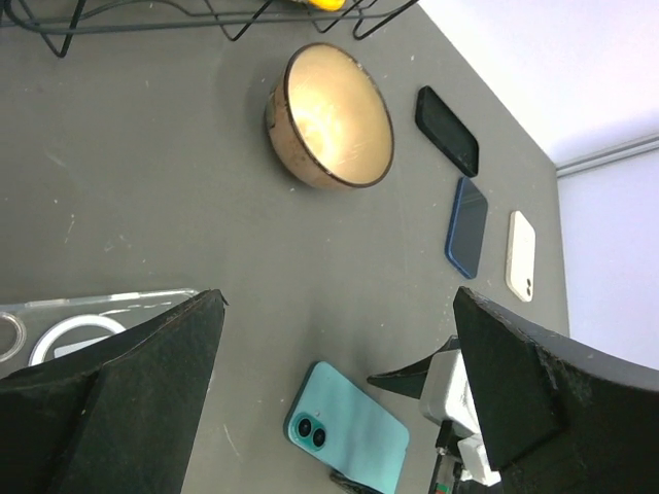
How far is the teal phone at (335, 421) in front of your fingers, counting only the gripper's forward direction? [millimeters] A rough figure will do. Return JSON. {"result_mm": 28}
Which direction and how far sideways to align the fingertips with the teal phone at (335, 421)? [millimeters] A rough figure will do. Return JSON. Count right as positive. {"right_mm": -1}
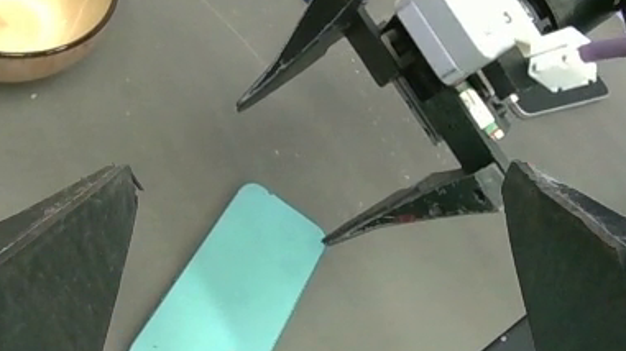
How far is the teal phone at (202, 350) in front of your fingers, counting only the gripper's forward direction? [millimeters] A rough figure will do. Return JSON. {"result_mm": 43}
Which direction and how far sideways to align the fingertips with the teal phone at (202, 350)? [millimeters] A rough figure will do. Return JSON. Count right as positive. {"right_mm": -64}
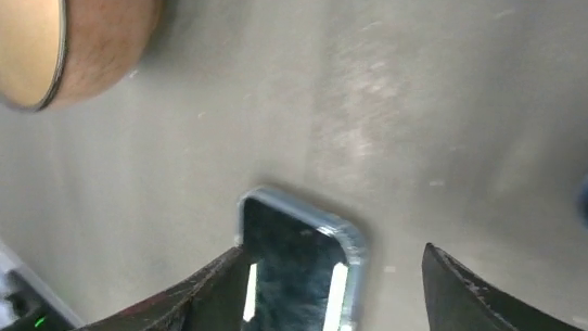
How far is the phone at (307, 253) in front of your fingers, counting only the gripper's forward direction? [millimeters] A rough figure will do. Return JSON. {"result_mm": 31}
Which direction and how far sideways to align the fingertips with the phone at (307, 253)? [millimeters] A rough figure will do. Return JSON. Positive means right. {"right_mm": -15}
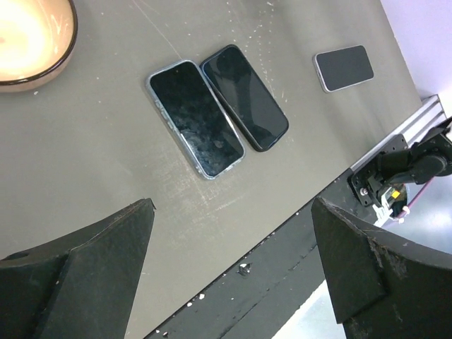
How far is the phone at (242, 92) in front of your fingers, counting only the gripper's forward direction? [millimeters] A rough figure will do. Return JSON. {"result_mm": 255}
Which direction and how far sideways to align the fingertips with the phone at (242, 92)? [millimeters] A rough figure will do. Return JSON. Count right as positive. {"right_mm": 15}
